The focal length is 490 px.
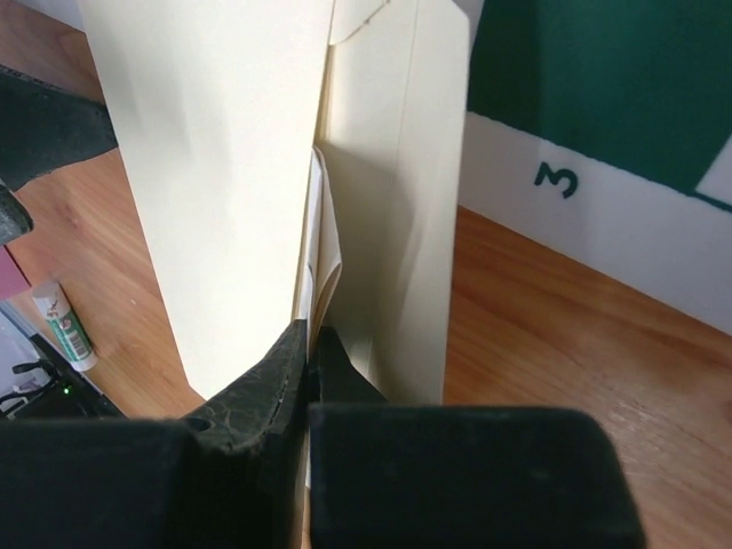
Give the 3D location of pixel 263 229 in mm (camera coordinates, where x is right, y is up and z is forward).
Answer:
(-29, 13, 139)

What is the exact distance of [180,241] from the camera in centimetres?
17.8

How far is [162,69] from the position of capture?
12.8 cm

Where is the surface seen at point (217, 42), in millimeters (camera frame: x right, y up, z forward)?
(-34, 54, 111)

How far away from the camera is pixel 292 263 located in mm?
139

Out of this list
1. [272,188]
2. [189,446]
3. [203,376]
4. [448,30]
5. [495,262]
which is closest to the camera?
[189,446]

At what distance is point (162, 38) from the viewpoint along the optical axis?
121 mm

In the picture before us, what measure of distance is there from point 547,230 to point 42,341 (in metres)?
0.612

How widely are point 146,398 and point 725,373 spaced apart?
0.370 m

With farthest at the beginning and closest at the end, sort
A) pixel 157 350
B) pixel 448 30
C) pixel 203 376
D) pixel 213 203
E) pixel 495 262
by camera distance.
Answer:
pixel 157 350, pixel 203 376, pixel 213 203, pixel 495 262, pixel 448 30

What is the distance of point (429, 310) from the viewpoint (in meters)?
0.111

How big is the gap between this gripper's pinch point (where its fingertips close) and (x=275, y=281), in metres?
0.019

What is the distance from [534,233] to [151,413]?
0.373 meters

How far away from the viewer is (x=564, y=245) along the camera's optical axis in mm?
88

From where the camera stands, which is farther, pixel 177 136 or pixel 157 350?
pixel 157 350

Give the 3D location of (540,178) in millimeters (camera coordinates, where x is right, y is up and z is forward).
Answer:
(29, 16, 84)

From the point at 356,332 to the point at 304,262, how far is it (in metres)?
0.023

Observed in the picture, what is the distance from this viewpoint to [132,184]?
176mm

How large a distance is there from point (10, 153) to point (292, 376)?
148mm

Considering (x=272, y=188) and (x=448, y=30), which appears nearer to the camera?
(x=448, y=30)

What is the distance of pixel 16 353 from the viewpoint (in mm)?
759

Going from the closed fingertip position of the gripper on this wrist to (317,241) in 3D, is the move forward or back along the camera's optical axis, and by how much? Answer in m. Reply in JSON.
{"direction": "back", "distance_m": 0.028}

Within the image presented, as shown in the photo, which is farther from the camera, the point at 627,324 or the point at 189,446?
the point at 627,324

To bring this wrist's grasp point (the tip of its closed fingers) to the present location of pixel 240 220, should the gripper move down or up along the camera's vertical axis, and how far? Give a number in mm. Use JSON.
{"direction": "up", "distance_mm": 33}

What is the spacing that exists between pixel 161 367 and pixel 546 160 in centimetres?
27.1

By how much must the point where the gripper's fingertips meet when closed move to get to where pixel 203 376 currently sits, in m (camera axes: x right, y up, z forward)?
(-0.066, -0.034, 0.094)

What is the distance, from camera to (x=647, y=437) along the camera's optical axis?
0.101 meters
